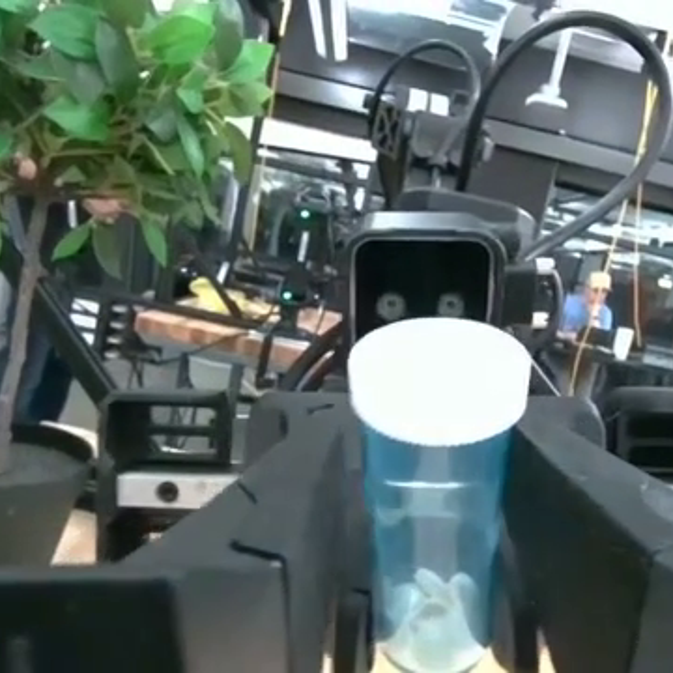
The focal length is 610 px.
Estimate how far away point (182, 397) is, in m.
0.177
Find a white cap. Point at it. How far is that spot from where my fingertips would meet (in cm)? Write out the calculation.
Where the fingertips would meet: at (436, 435), depth ~ 10.9 cm
White cap: at (436, 367), depth ~ 8.9 cm
Ahead = object depth - fingertip depth = 8.9 - 10.9 = -2.0 cm
Right of the fingertips ~ -0.2 cm
Down from the fingertips ~ -1.3 cm
Total distance = sqrt(ahead**2 + right**2 + down**2) = sqrt((-2.0)**2 + (-0.2)**2 + (-1.3)**2) = 2.4 cm
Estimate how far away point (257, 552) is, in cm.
6.1
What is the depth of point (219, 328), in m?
1.584
